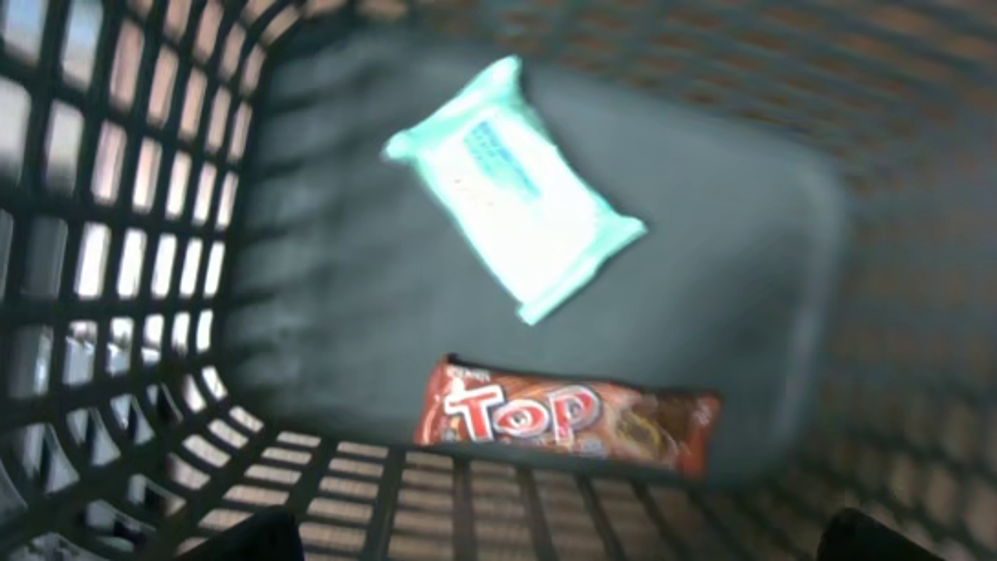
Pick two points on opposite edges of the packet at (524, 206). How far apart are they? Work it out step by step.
Real size ≈ 12.5 cm
Edges: (447, 102), (583, 284)
Size in pixels = √((583 - 447)² + (284 - 102)²) = 227 px
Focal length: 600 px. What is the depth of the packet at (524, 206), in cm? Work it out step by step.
Depth = focal length · real size / size in pixels = 600 · 12.5 / 227 = 33.0 cm
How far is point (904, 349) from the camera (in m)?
0.330
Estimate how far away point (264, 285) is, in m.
0.329
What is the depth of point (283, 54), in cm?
32.0
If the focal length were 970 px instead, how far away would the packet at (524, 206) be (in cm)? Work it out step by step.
Depth = focal length · real size / size in pixels = 970 · 12.5 / 227 = 53.4 cm
